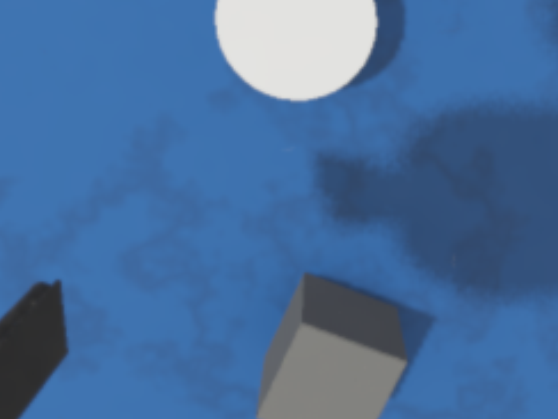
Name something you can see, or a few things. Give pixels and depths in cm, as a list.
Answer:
- cube (332, 365): 21.8 cm
- cap (296, 19): 19.0 cm

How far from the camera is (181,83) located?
226mm

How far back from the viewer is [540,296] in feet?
0.802

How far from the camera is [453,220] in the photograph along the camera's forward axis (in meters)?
0.237

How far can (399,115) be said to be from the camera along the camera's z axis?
0.225 m

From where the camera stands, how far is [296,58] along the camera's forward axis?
0.194 m

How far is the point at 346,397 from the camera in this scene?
22.2cm
